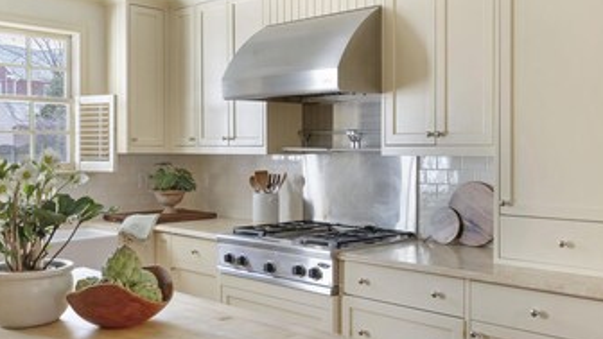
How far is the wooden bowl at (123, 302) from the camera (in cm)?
163.1
